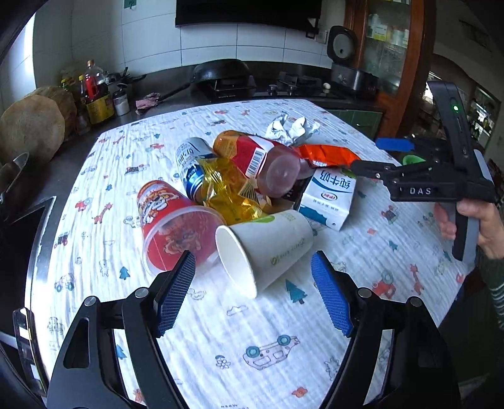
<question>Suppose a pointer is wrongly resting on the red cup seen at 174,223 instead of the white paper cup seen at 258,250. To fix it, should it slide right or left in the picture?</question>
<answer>right</answer>
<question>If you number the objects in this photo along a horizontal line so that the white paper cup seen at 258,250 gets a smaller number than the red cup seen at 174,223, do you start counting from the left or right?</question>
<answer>right</answer>
